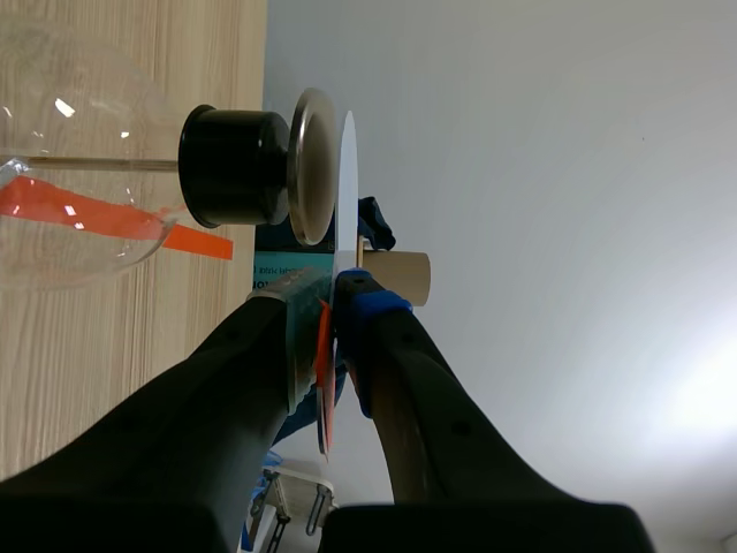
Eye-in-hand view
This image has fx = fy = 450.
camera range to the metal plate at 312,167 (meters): 0.13
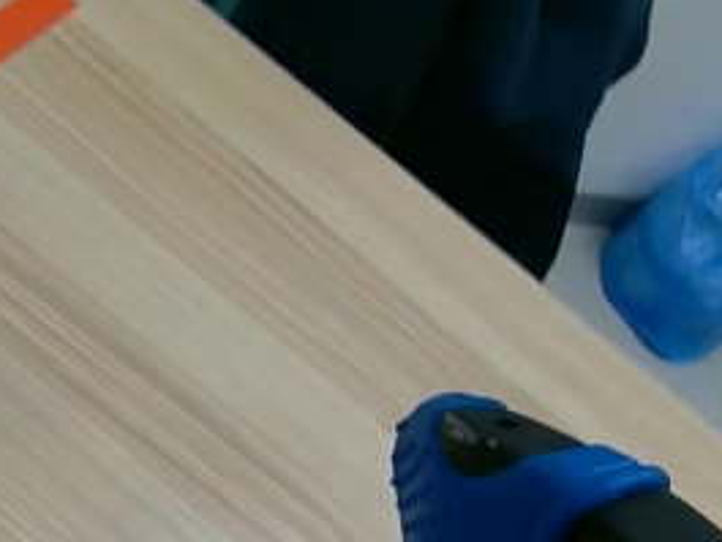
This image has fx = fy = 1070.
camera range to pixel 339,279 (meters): 0.48
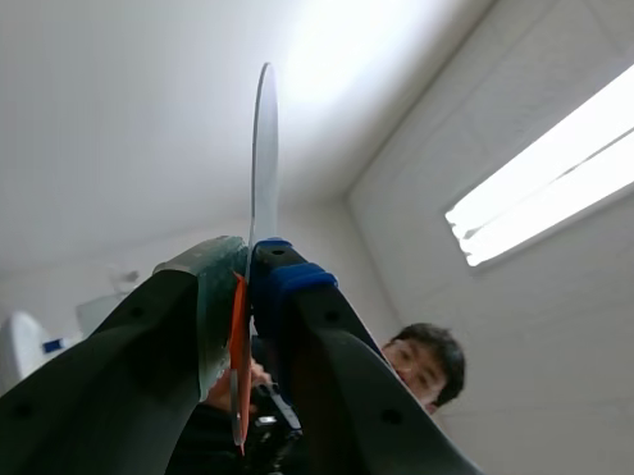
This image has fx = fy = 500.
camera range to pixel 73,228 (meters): 2.01
